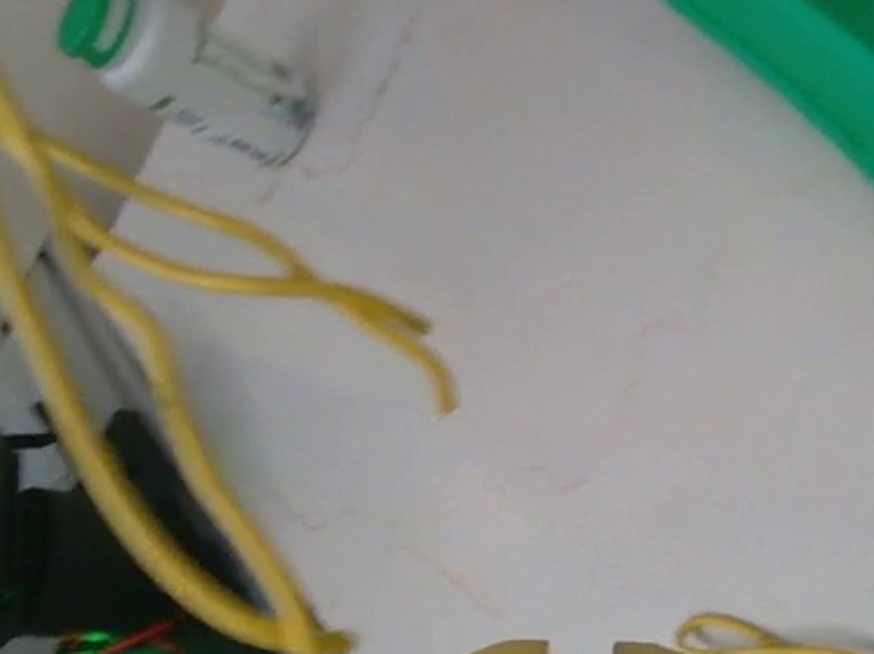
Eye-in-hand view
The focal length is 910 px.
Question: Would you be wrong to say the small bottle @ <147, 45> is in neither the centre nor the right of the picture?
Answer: no

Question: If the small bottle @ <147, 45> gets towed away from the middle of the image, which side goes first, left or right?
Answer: left

